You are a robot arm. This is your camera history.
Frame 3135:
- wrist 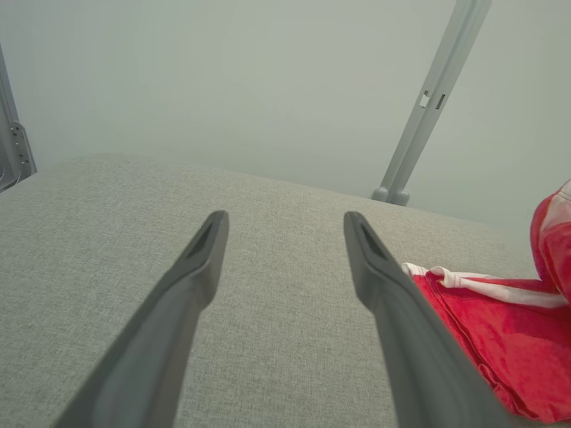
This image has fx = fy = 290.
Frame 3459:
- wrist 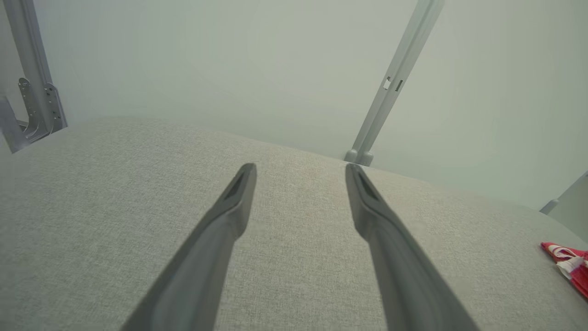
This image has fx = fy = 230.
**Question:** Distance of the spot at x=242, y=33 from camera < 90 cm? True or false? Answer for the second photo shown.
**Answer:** True.

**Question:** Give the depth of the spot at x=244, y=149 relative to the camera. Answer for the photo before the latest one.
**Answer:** Around 65.9 cm.

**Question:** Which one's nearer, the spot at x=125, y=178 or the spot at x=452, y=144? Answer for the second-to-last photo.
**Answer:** The spot at x=125, y=178.

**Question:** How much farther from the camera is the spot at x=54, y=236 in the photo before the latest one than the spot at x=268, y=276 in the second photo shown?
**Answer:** 5.3 cm.

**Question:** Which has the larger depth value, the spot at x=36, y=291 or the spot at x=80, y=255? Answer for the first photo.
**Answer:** The spot at x=80, y=255.

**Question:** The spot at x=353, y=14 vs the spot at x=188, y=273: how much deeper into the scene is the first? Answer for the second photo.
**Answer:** Around 44.0 cm.

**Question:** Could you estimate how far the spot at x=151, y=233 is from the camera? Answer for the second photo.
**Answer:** Around 20.7 cm.

